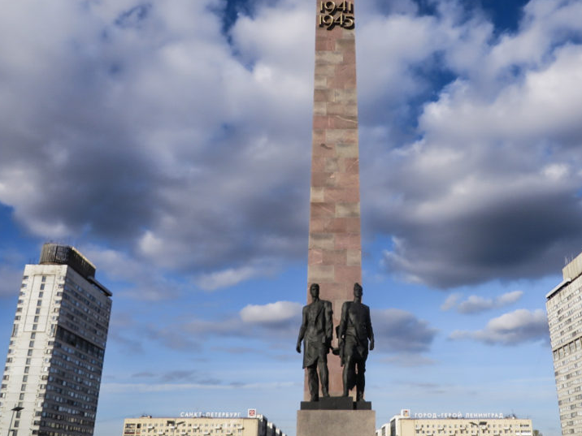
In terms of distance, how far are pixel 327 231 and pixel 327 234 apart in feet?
0.30

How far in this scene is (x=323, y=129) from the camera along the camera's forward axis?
20945mm

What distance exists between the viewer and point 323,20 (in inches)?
893

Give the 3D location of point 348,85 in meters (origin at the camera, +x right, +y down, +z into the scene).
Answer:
(2.37, -5.38, 21.45)

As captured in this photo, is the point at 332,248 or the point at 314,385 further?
the point at 332,248

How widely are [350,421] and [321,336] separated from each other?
221 centimetres

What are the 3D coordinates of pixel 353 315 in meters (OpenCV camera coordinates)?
(1.66, 2.52, 13.75)

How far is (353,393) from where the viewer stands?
17669 millimetres

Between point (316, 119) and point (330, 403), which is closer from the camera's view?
point (330, 403)

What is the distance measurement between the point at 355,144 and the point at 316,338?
30.3ft

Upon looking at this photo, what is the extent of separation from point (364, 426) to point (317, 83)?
13829mm

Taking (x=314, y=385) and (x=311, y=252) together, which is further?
(x=311, y=252)

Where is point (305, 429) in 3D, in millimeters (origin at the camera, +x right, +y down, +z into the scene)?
(374, 5031, 12755)

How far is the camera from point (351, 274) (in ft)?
63.6

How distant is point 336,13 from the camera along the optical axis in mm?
22779

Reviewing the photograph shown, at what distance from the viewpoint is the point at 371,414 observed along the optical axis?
41.6 ft

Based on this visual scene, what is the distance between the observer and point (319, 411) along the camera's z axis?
12858 mm

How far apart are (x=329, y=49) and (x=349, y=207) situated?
6993 mm

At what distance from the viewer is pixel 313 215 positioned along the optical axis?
20.1 metres

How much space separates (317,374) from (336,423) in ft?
4.74

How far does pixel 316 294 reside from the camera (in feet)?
47.1
